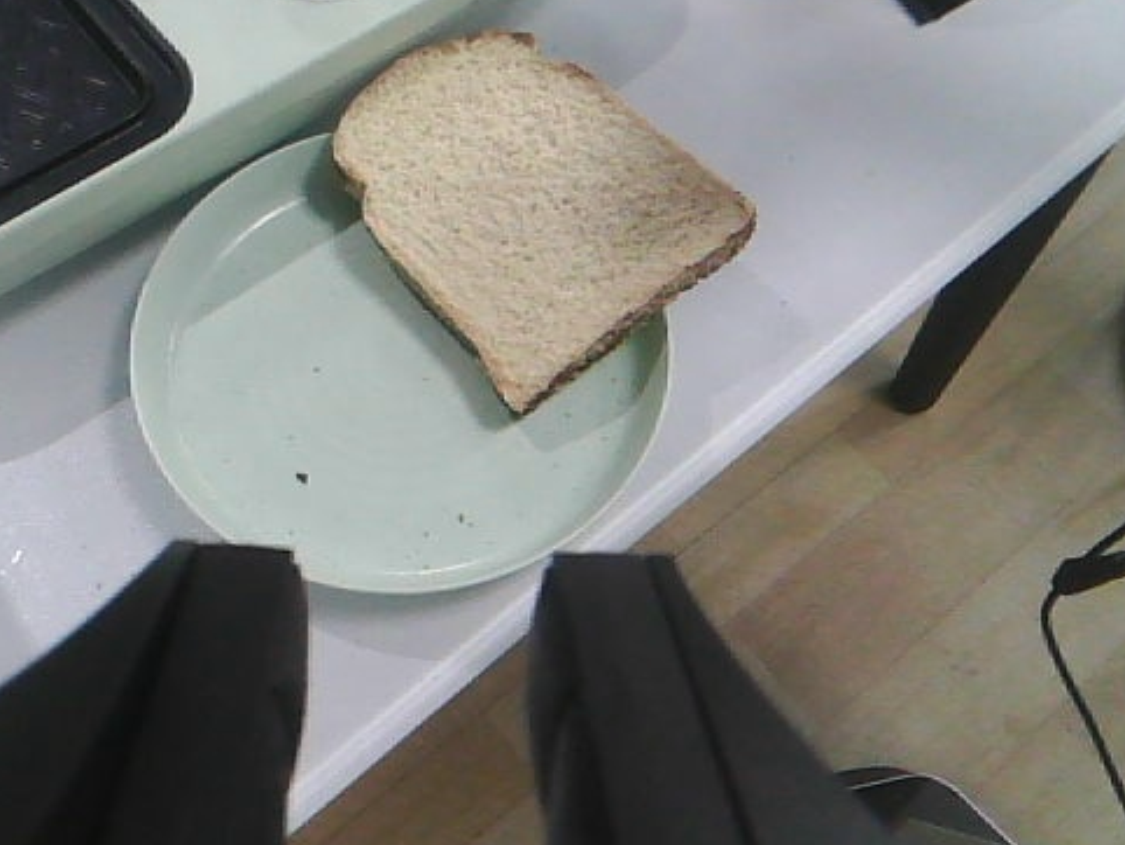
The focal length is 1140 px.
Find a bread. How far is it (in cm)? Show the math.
Location: (544, 218)
Edges: (412, 283), (629, 106)
Size in the image = √((629 - 412)² + (283 - 106)²) = 280 px
Actual size ≈ 10.6 cm
Distance from the camera = focal length · actual size / size in the image = 1140 · 10.6 / 280 = 43.2 cm
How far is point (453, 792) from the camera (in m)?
1.086
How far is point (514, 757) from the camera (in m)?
1.101
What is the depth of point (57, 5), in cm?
42.3
